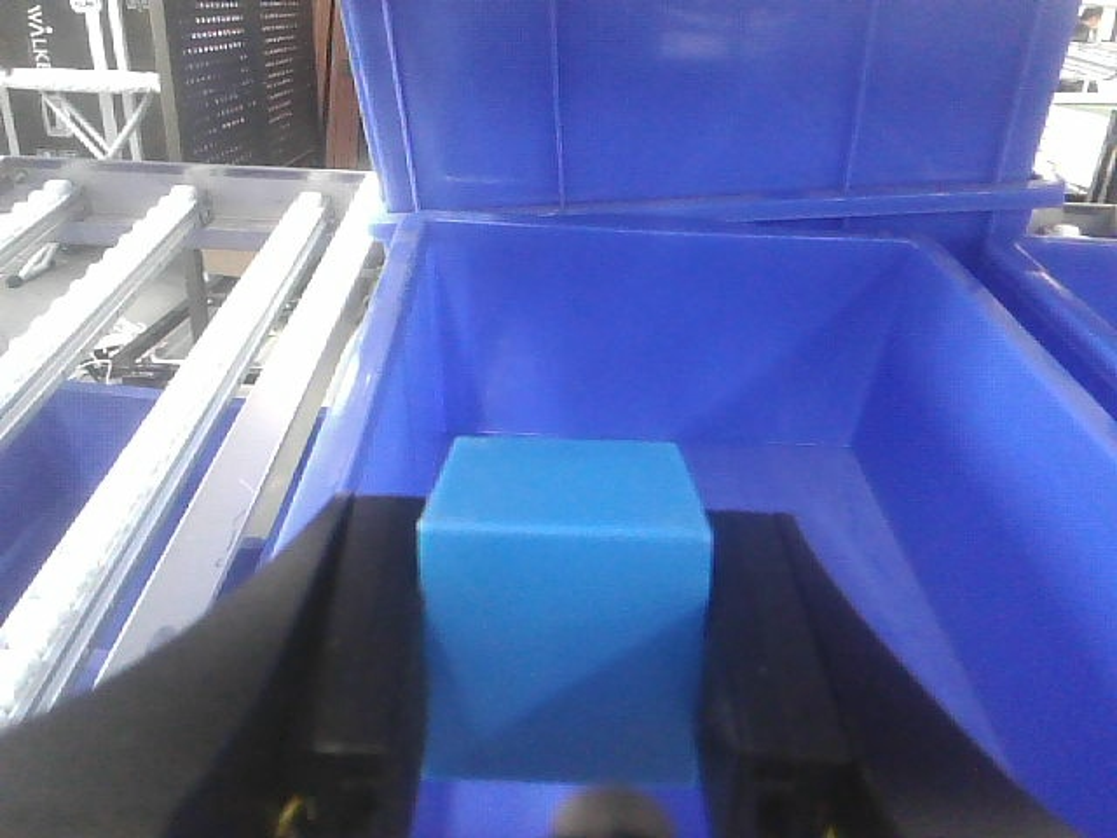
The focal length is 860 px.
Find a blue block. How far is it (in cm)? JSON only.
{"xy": [564, 550], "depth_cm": 9.9}
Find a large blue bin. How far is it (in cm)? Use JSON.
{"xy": [840, 383], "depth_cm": 62.4}
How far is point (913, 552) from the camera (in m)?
0.55
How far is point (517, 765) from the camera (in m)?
0.11
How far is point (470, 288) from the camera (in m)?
0.59
